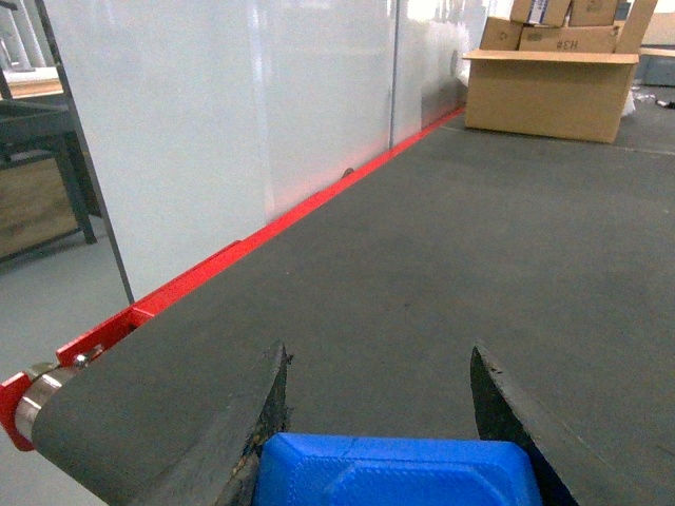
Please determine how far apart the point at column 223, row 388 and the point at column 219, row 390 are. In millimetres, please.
approximately 4 millimetres

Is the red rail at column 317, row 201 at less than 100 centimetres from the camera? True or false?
true

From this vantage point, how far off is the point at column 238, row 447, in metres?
approximately 0.067 metres

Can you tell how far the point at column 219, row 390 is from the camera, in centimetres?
approximately 41.8 centimetres

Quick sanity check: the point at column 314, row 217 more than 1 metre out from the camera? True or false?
false

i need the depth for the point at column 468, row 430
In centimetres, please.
approximately 36.9 centimetres

